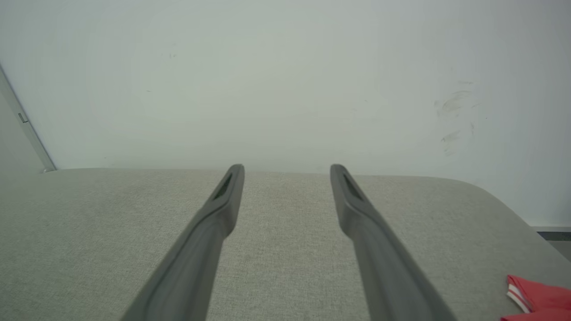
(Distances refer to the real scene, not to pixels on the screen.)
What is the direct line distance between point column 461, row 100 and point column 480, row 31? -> 15.6 cm
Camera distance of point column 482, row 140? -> 57.3 cm
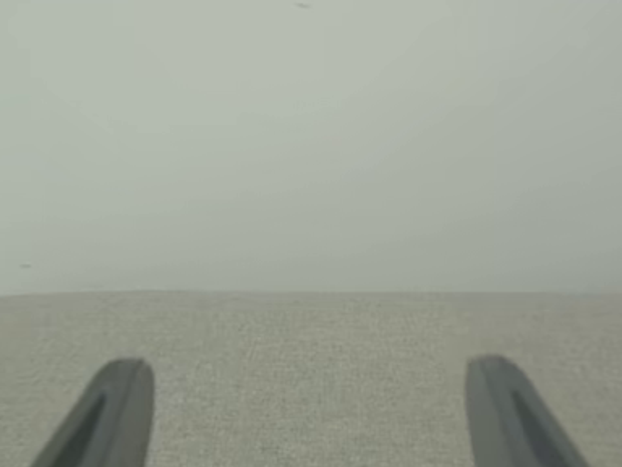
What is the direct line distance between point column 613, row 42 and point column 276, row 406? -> 43.7 cm
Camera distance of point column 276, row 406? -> 38.7 cm
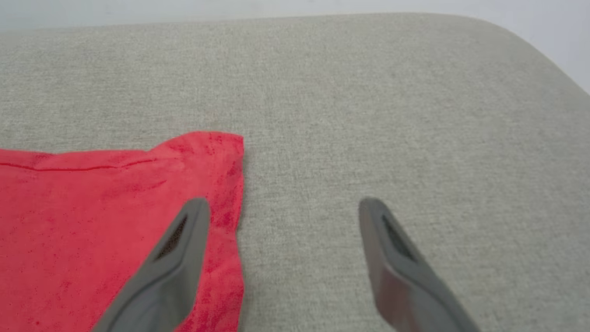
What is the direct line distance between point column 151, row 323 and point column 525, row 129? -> 25.2 cm
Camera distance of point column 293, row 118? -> 23.7 cm
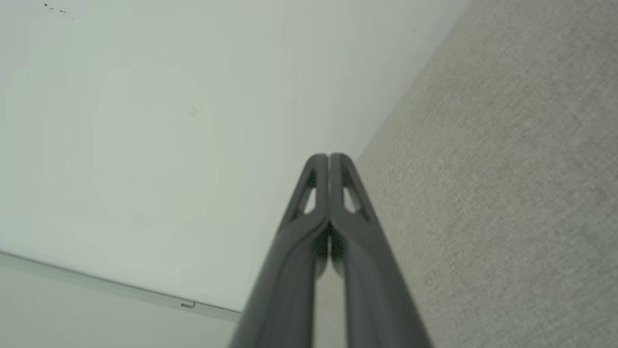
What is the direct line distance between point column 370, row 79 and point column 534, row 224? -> 43.3 cm
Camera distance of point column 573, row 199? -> 17.6 cm
